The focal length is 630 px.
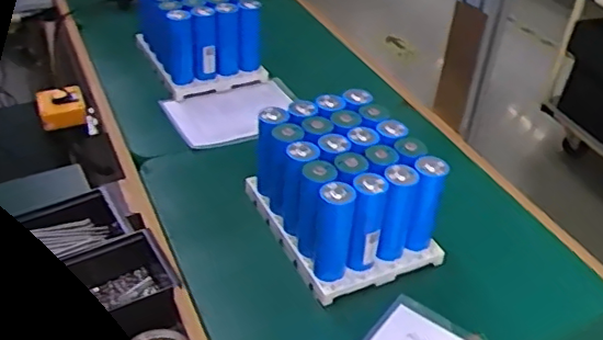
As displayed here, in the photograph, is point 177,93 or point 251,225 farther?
point 177,93

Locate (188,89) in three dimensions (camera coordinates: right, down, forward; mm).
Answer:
(-206, -146, 1142)

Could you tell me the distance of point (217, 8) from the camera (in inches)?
43.68

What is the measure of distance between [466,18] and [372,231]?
1.562 feet

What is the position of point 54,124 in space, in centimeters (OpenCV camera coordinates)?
(-42.8, -7.9, 109.0)

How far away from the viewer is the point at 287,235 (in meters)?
0.819

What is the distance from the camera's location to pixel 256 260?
820 millimetres

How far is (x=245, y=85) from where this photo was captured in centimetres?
117.1

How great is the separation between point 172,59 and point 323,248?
0.559 metres

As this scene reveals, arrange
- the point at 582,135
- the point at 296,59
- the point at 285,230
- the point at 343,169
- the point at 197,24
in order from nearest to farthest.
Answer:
the point at 343,169
the point at 285,230
the point at 197,24
the point at 296,59
the point at 582,135

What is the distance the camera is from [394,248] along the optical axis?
790 millimetres

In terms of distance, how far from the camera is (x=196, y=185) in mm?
938

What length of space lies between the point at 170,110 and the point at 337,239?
0.503 m

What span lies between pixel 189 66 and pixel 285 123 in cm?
39.8

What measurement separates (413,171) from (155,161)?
16.92 inches

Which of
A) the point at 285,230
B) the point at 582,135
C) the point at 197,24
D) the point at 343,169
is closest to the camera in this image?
the point at 343,169

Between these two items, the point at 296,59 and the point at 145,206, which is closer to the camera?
the point at 145,206

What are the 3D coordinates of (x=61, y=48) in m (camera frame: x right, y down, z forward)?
(-0.531, -0.269, 1.395)

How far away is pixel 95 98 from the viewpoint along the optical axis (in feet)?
4.363

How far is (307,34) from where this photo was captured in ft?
4.566

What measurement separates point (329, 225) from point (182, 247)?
0.228 metres

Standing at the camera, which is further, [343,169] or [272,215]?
[272,215]

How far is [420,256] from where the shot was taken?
2.624ft
